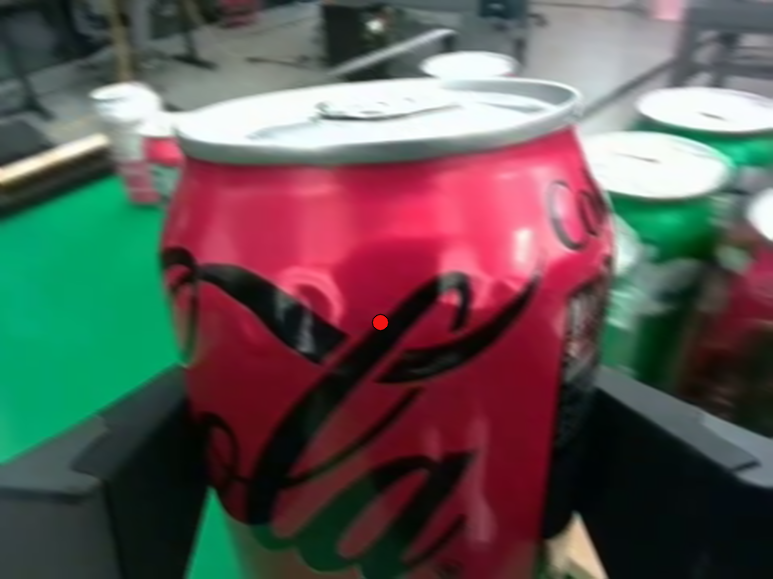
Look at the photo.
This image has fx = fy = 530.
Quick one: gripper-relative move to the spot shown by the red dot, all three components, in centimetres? left: 0.6cm; up: 3.1cm; back: 4.2cm
